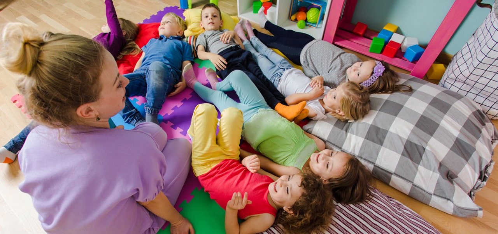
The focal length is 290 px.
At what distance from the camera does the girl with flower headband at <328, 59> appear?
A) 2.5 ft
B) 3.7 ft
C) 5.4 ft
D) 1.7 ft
C) 5.4 ft
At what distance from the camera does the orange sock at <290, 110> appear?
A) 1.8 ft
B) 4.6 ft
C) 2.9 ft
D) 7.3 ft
B) 4.6 ft
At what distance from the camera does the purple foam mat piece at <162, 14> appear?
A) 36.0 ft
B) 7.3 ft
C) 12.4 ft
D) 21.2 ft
B) 7.3 ft
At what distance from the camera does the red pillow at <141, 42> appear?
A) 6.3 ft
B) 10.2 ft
A) 6.3 ft
